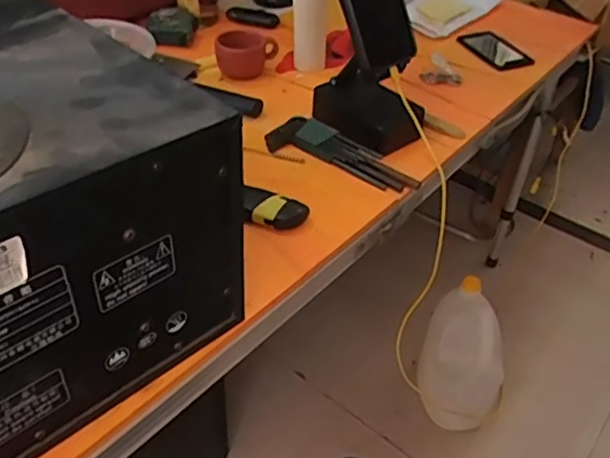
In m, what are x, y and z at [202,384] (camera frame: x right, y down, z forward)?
(-0.081, 0.123, 0.477)

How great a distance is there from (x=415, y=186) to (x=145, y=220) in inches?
13.78

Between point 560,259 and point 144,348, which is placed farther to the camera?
point 560,259

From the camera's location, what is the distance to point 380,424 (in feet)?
3.364

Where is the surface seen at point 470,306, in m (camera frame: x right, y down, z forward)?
(0.257, 0.120, 0.940)

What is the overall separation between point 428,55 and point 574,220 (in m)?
0.777

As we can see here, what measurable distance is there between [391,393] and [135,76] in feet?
2.756

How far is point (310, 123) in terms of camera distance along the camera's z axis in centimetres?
69.7

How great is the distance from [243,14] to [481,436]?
769mm

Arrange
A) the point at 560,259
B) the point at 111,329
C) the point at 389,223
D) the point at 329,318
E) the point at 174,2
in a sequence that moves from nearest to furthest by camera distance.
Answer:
the point at 111,329
the point at 389,223
the point at 174,2
the point at 329,318
the point at 560,259

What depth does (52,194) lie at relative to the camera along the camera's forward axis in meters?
0.306

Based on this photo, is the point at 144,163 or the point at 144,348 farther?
the point at 144,348

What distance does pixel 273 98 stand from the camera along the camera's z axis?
0.781 meters

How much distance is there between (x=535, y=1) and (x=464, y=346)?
23.88 inches

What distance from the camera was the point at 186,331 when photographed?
1.448 feet

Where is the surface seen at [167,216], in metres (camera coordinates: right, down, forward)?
(-0.086, -0.008, 0.376)

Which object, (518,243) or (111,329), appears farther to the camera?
(518,243)

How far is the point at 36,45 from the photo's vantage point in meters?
0.429

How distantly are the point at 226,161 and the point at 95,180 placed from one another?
9.2 centimetres

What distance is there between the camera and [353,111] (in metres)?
0.673

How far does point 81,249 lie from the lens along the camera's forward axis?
338 millimetres

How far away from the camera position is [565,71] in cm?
91.8

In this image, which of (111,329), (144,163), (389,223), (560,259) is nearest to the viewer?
(144,163)
